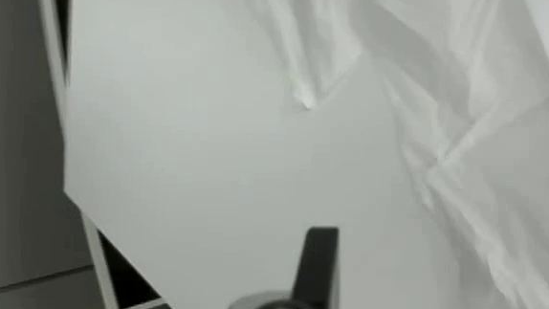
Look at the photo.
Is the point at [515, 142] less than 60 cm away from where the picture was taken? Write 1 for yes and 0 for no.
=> 1
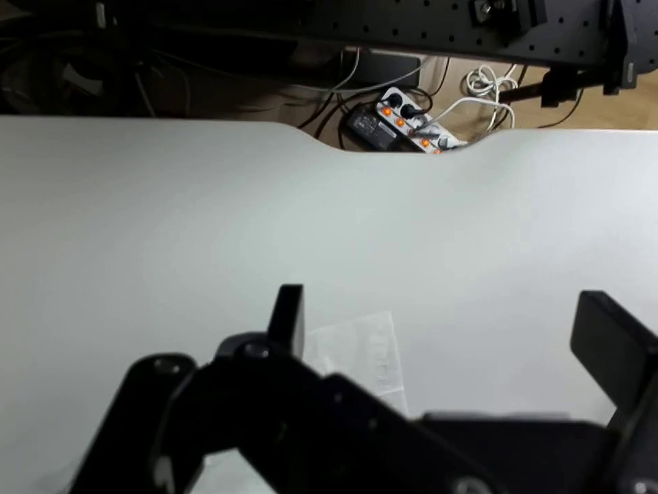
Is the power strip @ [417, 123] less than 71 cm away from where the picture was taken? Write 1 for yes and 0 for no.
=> 0
